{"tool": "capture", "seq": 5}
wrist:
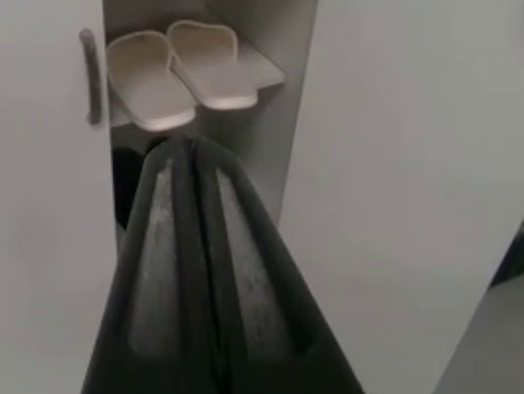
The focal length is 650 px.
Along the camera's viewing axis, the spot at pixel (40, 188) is 51.7cm out.
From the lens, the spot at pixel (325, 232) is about 75.6cm away.
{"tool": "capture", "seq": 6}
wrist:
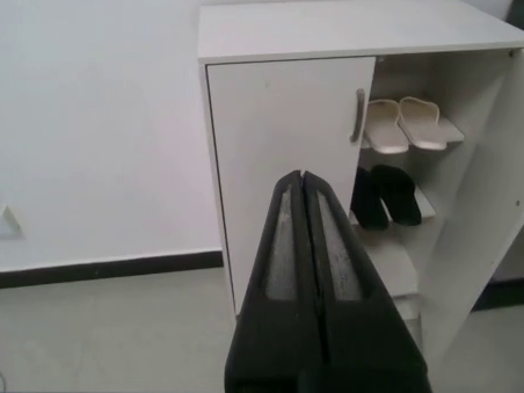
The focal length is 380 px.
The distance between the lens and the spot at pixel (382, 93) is 80.4cm.
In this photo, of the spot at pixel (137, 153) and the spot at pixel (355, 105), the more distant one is the spot at pixel (137, 153).
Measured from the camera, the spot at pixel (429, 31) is 52.9cm away.
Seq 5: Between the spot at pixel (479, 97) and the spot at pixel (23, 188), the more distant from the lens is the spot at pixel (479, 97).
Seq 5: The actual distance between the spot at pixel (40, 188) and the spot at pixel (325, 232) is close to 34.9cm.
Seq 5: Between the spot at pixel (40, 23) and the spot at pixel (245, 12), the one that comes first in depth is the spot at pixel (40, 23).
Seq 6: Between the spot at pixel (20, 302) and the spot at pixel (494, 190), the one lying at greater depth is the spot at pixel (20, 302).
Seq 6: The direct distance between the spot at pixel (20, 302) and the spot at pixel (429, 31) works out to 112.8cm.
